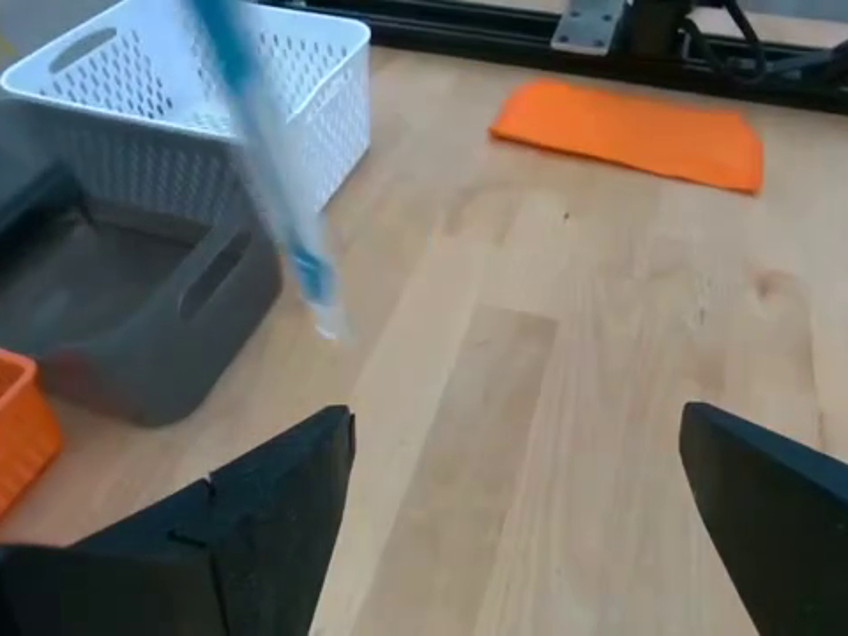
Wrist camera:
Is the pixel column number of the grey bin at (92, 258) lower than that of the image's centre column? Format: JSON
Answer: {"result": "yes"}
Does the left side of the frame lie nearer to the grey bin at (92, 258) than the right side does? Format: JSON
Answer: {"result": "yes"}
